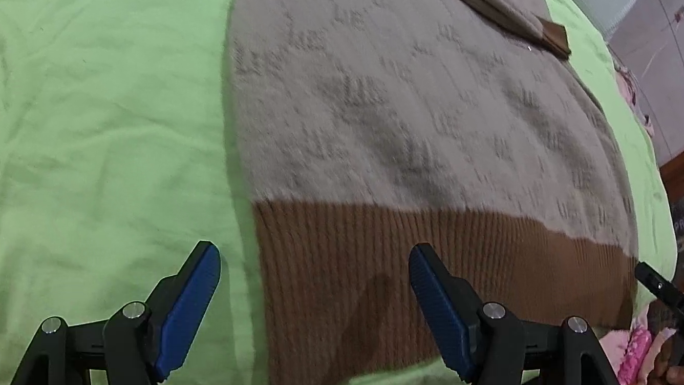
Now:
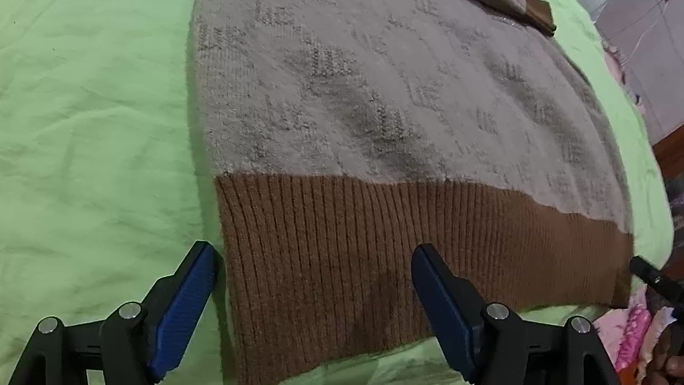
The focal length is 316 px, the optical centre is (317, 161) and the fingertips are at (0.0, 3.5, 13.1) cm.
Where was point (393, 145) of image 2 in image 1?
[419, 174]
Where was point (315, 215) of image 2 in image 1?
[347, 241]
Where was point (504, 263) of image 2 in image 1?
[514, 287]
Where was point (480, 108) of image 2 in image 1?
[497, 135]
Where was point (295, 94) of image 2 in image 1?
[328, 121]
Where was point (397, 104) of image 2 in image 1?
[422, 134]
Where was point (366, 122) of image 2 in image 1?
[394, 150]
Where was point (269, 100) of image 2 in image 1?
[304, 127]
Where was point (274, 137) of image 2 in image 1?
[310, 164]
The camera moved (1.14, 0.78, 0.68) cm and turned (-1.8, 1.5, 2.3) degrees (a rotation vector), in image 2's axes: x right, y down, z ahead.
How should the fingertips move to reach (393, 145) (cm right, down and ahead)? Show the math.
Match in image 1: (419, 174)
Lens distortion: too large to triangulate
Estimated depth ≈ 16.0 cm
Right of the camera ≈ 4.0 cm
Down from the camera ≈ -0.8 cm
From the fingertips = (right, down, depth) - fingertips = (4.0, -0.8, 16.0) - (0.0, 3.5, 13.1) = (4.0, -4.3, 2.9) cm
Would the fingertips close on that exact spot? no
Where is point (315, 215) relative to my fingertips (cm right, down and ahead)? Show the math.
Match in image 1: (347, 241)
Lens distortion: small
With the camera's turn undone = (347, 241) rotated by (1.8, -1.5, -2.3) degrees = (341, 229)
Disparity in x = 341 - 315 = 26 px
Pixels from centre = 341 - 317 = 24 px
Depth = (focal length × move right - pixels from centre × move ahead) / disparity = (316 × 1.14 - 24 × 0.68) / 26 = (360.24 - 16.32) / 26 = 343.92 / 26 = 13.2 cm
Right of the camera = (x - centre x) × depth / focal length = (315 - 317) × 13.2 / 316 = -0.1 cm
Down from the camera = (y - centre y) × depth / focal length = (215 - 161) × 13.2 / 316 = 2.3 cm
From the fingertips = (right, down, depth) - fingertips = (-0.1, 2.3, 13.2) - (0.0, 3.5, 13.1) = (-0.1, -1.2, 0.1) cm
Would the fingertips close on that exact spot? maybe
